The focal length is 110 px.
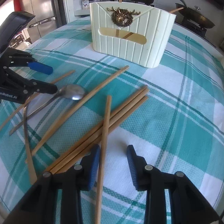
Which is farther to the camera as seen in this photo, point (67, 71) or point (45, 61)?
point (45, 61)

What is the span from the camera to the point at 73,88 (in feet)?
0.493

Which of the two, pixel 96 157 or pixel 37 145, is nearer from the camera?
pixel 96 157

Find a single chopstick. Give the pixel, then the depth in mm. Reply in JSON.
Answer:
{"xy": [104, 136], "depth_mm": 123}

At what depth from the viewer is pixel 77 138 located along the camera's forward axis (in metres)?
0.128

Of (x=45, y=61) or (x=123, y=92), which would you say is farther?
(x=45, y=61)

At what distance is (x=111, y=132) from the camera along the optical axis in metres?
0.133

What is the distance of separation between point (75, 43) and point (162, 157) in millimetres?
337

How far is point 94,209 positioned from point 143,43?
26.7 centimetres

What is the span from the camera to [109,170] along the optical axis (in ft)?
0.363

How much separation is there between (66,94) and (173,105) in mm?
166

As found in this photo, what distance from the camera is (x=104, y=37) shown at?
176mm

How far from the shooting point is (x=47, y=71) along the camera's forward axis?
18.2 cm

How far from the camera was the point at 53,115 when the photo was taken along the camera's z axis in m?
0.142

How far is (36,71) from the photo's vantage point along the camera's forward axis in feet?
0.642

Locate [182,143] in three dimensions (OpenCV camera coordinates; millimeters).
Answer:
(103, 44, 123)

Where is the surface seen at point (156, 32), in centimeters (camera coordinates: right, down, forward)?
(6.9, -12.8, 12.3)

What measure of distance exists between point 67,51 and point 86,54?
0.210 ft
